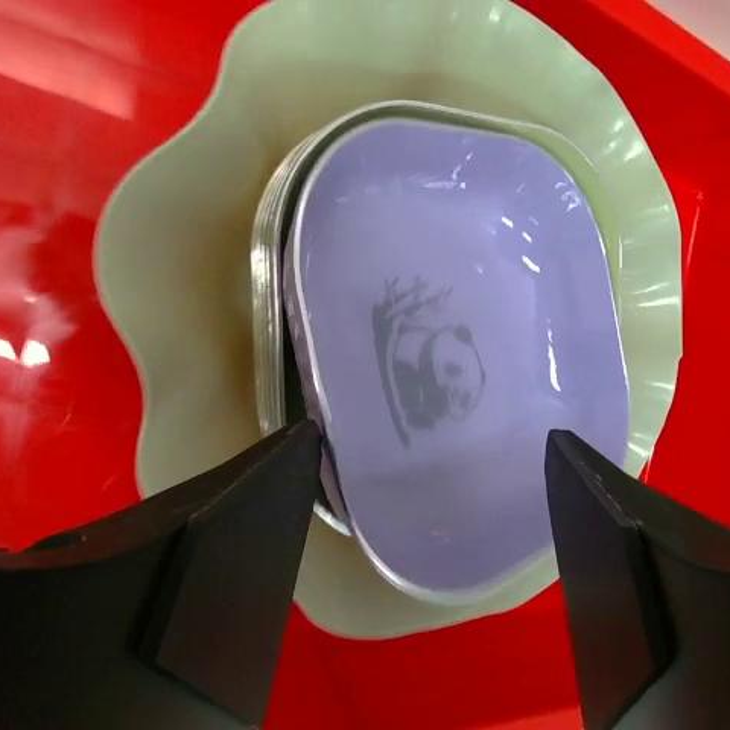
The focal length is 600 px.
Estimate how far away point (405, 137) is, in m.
0.179
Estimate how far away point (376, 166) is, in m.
0.184
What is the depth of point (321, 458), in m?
0.158
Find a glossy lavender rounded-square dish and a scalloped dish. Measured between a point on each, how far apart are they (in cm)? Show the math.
Glossy lavender rounded-square dish: pixel (450, 304), depth ≈ 22.3 cm
Scalloped dish: pixel (306, 61), depth ≈ 17.2 cm
Offset across the image ≈ 7.7 cm
Depth offset = 22.3 - 17.2 = 5.1 cm
Distance = √(offset across the image² + depth offset²) = √(7.7² + 5.1²) = 9.2 cm
